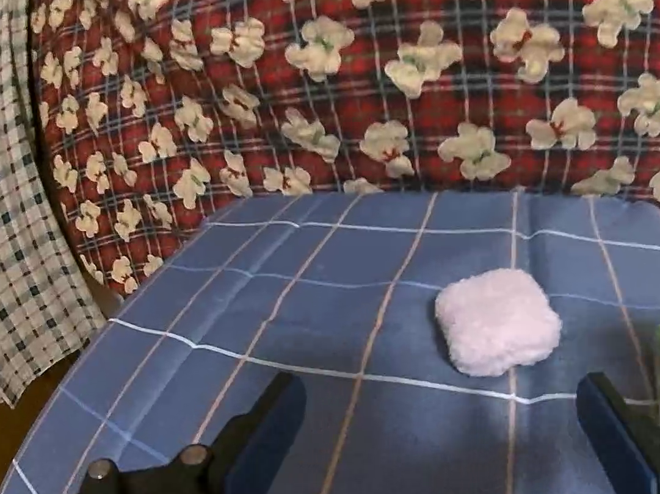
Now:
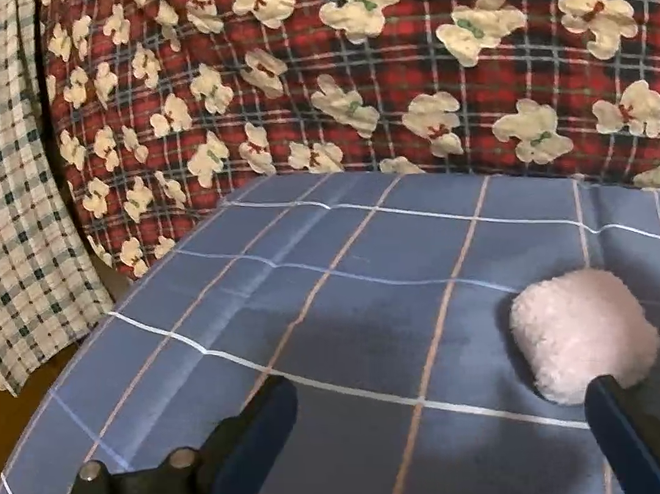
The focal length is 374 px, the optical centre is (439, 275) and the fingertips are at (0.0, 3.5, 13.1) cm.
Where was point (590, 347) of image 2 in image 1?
[491, 328]
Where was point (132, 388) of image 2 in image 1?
[133, 379]
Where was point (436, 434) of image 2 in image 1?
[371, 401]
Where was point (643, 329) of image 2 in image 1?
[544, 314]
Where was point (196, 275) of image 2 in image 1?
[185, 286]
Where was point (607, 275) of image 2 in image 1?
[518, 272]
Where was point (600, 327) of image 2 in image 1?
[503, 312]
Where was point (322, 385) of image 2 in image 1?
[286, 367]
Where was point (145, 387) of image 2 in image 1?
[143, 377]
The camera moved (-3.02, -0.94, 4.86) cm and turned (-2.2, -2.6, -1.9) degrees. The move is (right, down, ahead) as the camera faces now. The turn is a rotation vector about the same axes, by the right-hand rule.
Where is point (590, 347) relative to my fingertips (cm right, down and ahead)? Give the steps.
In image 1: (491, 328)
Lens distortion: too large to triangulate
Estimated depth ≈ 15.8 cm
Right of the camera ≈ 6.9 cm
Down from the camera ≈ 3.3 cm
From the fingertips = (right, down, depth) − fingertips = (6.9, 3.3, 15.8) − (0.0, 3.5, 13.1) = (6.9, -0.2, 2.7) cm
If I closed now, would that point be between the fingertips? no
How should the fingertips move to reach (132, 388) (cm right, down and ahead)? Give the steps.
In image 1: (133, 379)
Lens distortion: too large to triangulate
Estimated depth ≈ 16.8 cm
Right of the camera ≈ -19.4 cm
Down from the camera ≈ 7.1 cm
From the fingertips = (right, down, depth) − fingertips = (-19.4, 7.1, 16.8) − (0.0, 3.5, 13.1) = (-19.4, 3.6, 3.7) cm
If I closed now, would that point be between the fingertips? no
